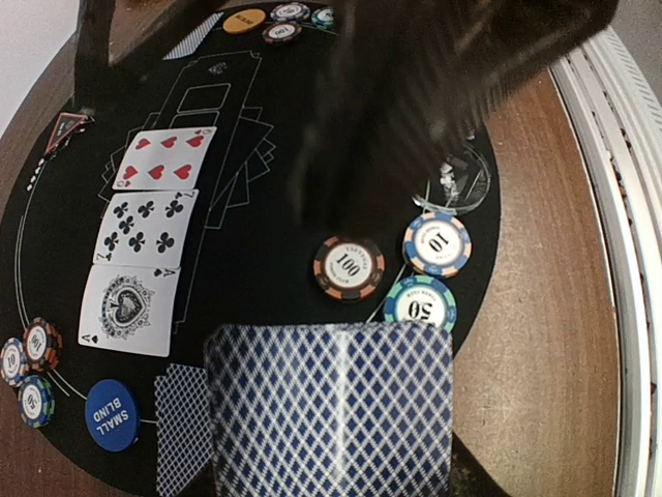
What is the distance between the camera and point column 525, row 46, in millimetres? Its depth is about 41 millimetres.
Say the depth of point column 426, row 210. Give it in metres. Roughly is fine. Roughly 0.21 metres.
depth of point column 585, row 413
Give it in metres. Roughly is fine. Depth: 0.16 metres.
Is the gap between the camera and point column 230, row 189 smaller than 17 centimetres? no
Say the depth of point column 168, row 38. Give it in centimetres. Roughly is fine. 9 centimetres or so.
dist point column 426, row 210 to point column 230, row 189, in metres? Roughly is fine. Around 0.13 metres.
